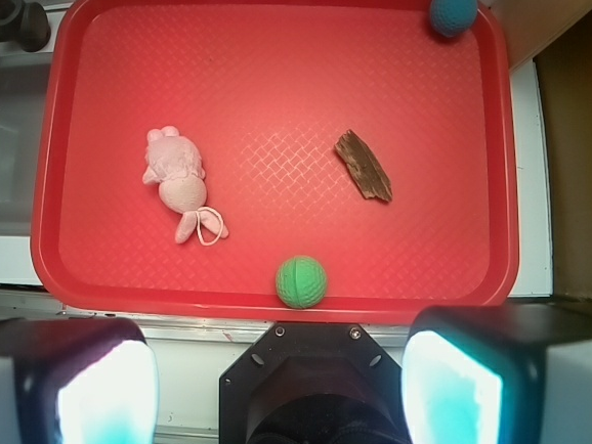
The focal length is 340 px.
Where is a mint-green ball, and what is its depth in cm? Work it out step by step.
Pixel: (301, 280)
Edge pixels: (301, 256), (301, 308)
Size in the image = 308 - 256 = 52 px
Physical size ≈ 4.3 cm
Distance from the camera = focal length · physical size / size in the image = 340 · 4.3 / 52 = 28.1 cm
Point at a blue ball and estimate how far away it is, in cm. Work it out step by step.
Pixel: (454, 10)
Edge pixels: (429, 12), (477, 12)
Size in the image = 477 - 429 = 48 px
Physical size ≈ 4.5 cm
Distance from the camera = focal length · physical size / size in the image = 340 · 4.5 / 48 = 31.9 cm
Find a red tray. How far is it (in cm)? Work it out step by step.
Pixel: (263, 80)
Edge pixels: (42, 141), (514, 157)
Size in the image = √((514 - 42)² + (157 - 141)²) = 472 px
Physical size ≈ 44.8 cm
Distance from the camera = focal length · physical size / size in the image = 340 · 44.8 / 472 = 32.3 cm
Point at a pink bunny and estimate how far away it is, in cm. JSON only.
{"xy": [177, 177], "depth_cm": 29.7}
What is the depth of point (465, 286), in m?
0.31
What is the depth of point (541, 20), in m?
0.27
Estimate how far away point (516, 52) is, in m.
0.30
